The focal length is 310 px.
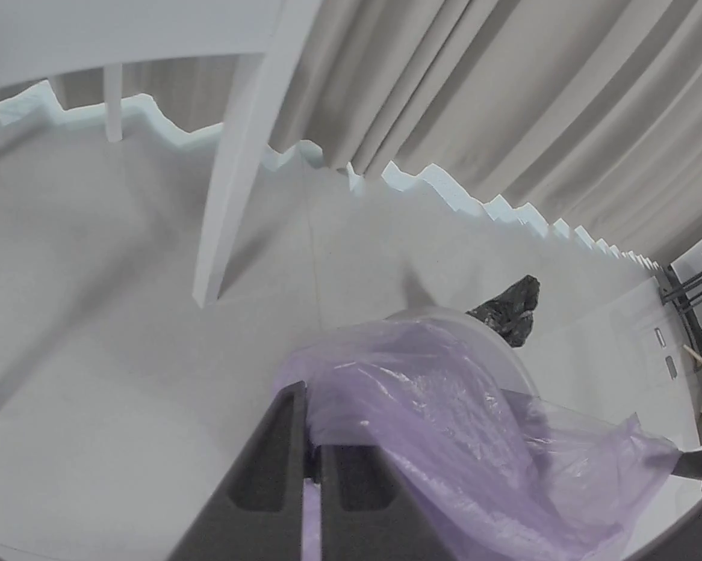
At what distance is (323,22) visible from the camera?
38.4 centimetres

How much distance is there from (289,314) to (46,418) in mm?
353

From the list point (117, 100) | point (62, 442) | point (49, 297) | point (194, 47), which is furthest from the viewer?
point (117, 100)

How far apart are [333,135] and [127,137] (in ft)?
1.369

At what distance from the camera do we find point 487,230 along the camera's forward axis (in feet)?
2.868

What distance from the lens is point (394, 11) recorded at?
39.5 centimetres

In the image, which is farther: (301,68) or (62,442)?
(301,68)

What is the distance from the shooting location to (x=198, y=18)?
9.3 centimetres

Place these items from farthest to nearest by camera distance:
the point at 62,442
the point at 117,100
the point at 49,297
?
the point at 117,100 > the point at 49,297 > the point at 62,442

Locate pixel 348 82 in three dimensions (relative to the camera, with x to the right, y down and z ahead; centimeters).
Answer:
(0.6, -37.4, 51.9)

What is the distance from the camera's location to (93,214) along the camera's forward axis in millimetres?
368

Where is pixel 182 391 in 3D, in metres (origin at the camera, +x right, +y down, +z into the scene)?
(-0.201, 0.144, 0.343)

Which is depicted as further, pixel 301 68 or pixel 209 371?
pixel 301 68

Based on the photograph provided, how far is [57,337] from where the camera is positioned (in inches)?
11.15

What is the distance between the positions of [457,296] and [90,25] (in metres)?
0.694

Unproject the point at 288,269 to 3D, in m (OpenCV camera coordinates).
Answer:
(-0.101, -0.016, 0.502)

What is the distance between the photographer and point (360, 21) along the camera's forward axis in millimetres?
436

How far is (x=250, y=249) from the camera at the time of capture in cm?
48.4

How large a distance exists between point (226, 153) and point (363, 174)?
500 mm

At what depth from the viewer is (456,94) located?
0.576 metres

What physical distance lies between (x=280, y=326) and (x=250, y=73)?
0.358 meters

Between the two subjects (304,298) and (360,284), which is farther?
(360,284)

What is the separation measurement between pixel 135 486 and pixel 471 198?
1.013 meters
